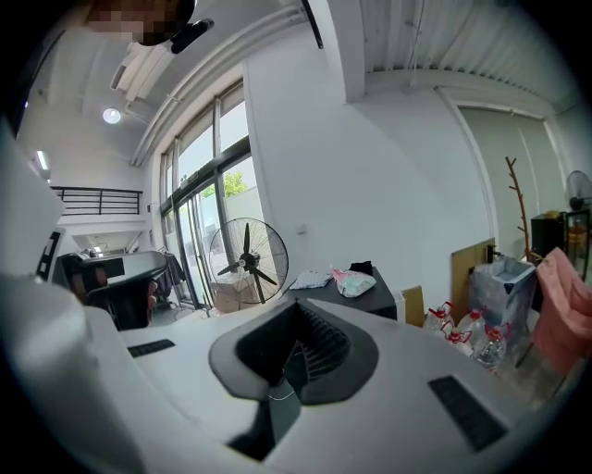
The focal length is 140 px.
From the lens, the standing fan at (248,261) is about 131 cm away.
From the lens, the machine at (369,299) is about 57 cm away.
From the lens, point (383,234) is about 124 cm away.
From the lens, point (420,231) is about 111 cm away.
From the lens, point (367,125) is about 117 cm away.
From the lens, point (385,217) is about 122 cm away.
